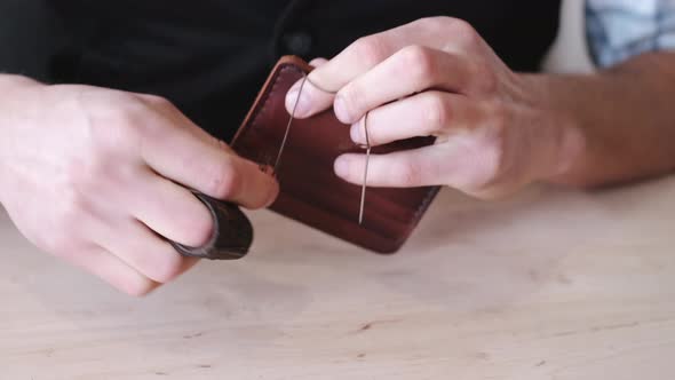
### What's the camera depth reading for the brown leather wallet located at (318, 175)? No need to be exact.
I'd estimate 44cm.

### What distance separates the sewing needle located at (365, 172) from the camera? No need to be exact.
Estimated at 42cm.

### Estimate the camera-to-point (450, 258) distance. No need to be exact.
About 47cm.

